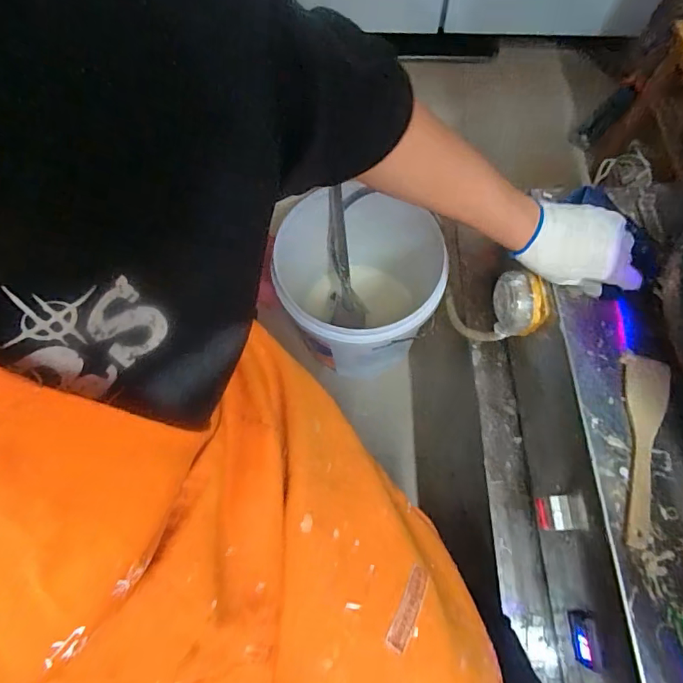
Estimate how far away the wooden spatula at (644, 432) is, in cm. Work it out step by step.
Endpoints: (643, 356), (643, 550)
Actual size ≈ 21.1 cm
Size in the image = 550 − 356 = 194 px
Focal length ≈ 480 px
Depth = focal length × actual size ÷ size in the image = 480 × 21.1 ÷ 194 = 52.2 cm
